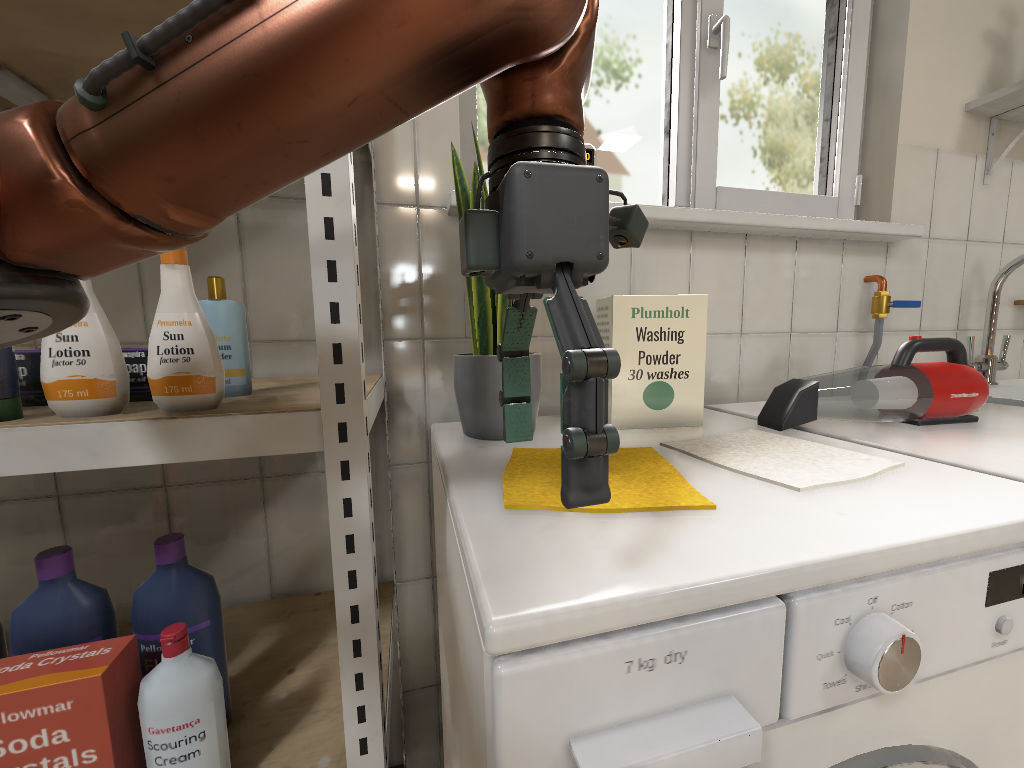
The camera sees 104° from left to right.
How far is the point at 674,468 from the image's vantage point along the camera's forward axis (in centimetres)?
47.6

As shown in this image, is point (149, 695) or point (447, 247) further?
point (447, 247)

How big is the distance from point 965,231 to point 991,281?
0.191 m

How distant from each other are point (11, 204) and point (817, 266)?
52.36 inches

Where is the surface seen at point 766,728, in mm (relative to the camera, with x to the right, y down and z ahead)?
(188, 254, 296)

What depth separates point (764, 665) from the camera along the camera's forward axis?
0.923ft

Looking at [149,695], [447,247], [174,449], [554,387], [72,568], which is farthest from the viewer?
[554,387]

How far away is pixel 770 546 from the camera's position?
0.308 m

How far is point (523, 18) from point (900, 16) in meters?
1.511

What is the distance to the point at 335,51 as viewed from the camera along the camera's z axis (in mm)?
175

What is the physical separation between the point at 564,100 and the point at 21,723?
68.1 centimetres

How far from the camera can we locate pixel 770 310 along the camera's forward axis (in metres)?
1.000

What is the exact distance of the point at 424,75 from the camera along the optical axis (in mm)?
195

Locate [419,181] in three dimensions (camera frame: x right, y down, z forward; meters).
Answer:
(-0.176, -0.386, 0.764)

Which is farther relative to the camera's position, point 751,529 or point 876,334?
point 876,334

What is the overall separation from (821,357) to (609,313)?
2.457ft

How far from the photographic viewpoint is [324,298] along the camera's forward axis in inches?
14.61

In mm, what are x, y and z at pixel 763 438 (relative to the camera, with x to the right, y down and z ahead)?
(381, 83, 607)

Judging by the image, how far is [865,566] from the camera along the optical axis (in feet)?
0.980

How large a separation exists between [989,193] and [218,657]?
2.044 m

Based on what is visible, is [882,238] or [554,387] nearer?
[554,387]

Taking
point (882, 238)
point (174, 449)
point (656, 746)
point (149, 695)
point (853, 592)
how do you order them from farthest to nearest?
point (882, 238)
point (149, 695)
point (174, 449)
point (853, 592)
point (656, 746)

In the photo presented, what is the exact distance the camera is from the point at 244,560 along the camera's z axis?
760mm
